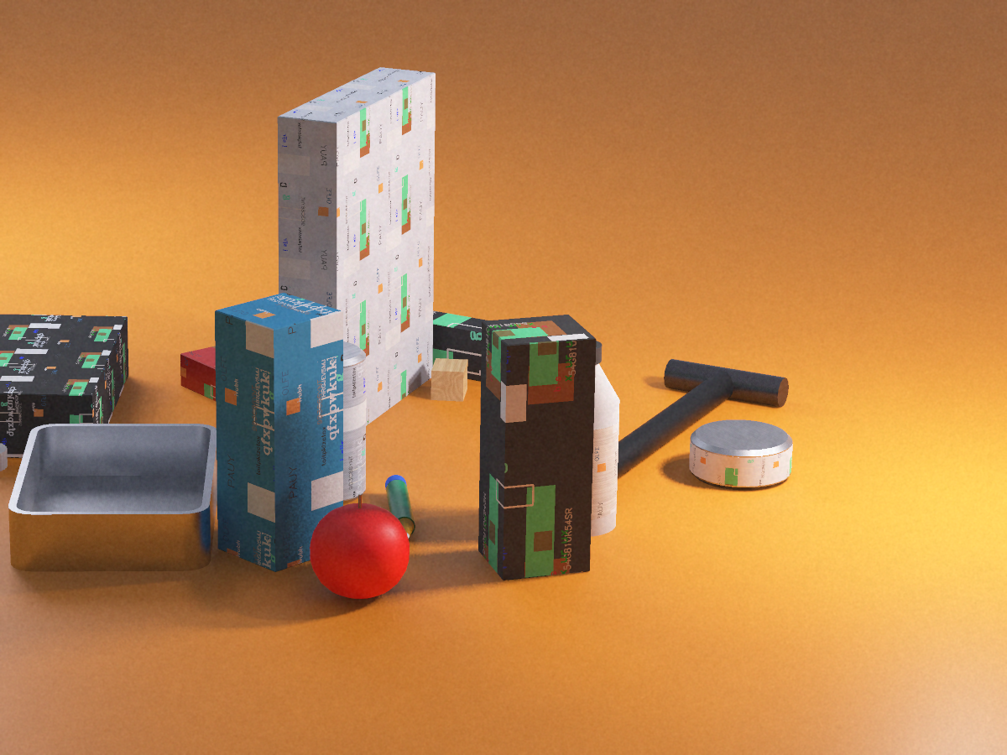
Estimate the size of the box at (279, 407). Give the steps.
Physical size ≈ 21.1 cm
Endpoints: (279, 294), (279, 570)
Apparent size = 570 - 294 = 276 px
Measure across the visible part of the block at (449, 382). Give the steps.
Physical size ≈ 3.8 cm
Endpoints: (449, 359), (449, 400)
Apparent size = 400 - 359 = 41 px
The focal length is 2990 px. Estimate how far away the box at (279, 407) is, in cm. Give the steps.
Distance = focal length · physical size / apparent size = 2990 · 21.1 / 276 = 228.6 cm
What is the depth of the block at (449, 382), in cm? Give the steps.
Distance = focal length · physical size / apparent size = 2990 · 3.8 / 41 = 277.1 cm
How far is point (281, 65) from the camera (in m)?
3.977
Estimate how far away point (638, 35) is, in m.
4.204
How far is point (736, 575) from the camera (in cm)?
228.4
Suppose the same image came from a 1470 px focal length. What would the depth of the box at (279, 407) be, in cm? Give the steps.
Distance = focal length · physical size / apparent size = 1470 · 21.1 / 276 = 112.4 cm
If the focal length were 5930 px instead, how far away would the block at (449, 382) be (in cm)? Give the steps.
Distance = focal length · physical size / apparent size = 5930 · 3.8 / 41 = 549.6 cm
